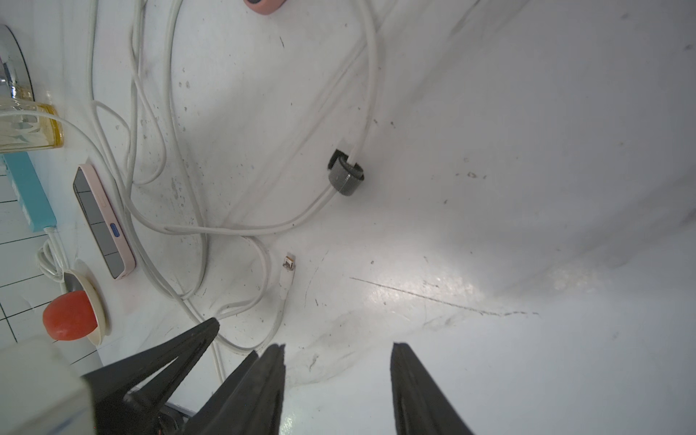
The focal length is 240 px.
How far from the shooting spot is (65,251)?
508mm

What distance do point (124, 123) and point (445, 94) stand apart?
32.4 cm

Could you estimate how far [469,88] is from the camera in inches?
4.28

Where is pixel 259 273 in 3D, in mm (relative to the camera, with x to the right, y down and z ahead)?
(-68, 45, 211)

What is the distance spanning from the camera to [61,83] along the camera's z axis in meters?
0.330

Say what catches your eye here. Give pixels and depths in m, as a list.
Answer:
- grey strap (345, 174): 0.131 m

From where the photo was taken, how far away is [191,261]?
262mm

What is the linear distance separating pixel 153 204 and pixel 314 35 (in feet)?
0.826

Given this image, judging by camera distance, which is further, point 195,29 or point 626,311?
point 195,29

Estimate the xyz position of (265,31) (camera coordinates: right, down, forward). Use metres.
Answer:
(-0.046, -0.109, 0.153)

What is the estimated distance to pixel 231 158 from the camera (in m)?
0.195

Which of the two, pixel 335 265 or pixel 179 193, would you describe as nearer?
pixel 335 265

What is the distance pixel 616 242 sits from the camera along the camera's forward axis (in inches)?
3.80

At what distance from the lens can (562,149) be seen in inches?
3.87

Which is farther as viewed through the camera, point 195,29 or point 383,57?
point 195,29

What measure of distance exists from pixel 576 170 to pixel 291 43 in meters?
0.155

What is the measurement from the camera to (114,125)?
28.0 centimetres

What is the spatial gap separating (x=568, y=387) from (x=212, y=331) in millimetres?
205
